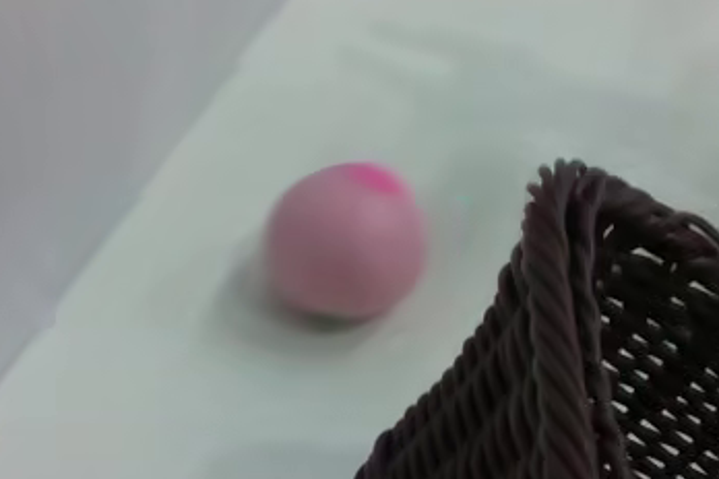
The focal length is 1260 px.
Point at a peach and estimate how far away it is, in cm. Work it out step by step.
Pixel: (344, 242)
Edges: (263, 242), (428, 242)
Span in pixels = 428 - 263 = 165 px
Actual span ≈ 6.6 cm
Distance from the camera = focal length × actual span / span in pixels = 1260 × 6.6 / 165 = 50.4 cm
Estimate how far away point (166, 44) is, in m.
0.52
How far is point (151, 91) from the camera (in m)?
0.53
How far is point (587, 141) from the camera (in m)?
0.63
